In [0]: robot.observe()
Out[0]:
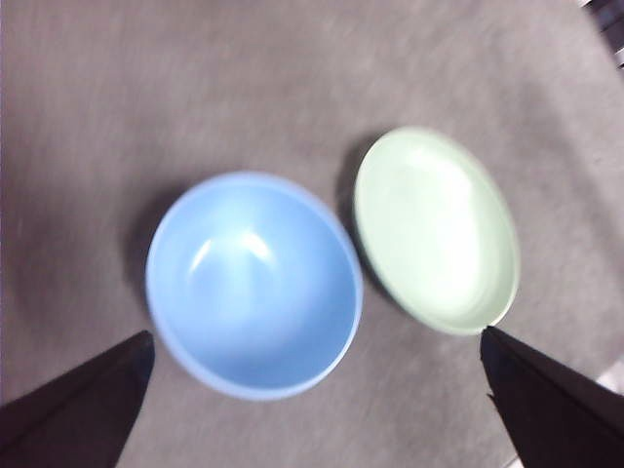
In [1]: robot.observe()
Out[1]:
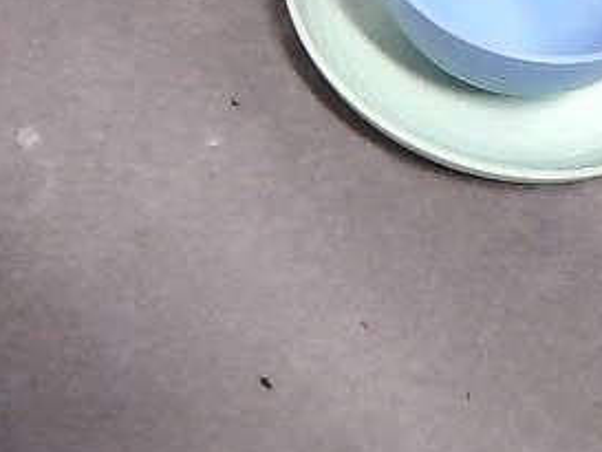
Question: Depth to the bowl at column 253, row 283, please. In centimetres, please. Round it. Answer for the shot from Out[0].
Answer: 31 cm

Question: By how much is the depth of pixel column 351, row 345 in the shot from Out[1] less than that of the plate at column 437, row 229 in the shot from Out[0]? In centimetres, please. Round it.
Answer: 6 cm

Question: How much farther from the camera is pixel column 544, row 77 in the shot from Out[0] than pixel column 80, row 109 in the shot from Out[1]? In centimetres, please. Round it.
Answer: 26 cm

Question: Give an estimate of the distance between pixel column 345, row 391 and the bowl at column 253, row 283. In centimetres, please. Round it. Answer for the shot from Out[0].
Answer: 11 cm

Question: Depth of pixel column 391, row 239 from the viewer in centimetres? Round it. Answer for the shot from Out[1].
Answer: 39 cm

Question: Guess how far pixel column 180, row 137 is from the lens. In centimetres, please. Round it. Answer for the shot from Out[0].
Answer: 33 cm

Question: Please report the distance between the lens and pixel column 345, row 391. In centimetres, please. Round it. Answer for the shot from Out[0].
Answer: 33 cm

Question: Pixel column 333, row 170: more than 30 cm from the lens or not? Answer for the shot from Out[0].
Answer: yep

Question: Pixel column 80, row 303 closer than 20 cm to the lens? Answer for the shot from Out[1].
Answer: nope

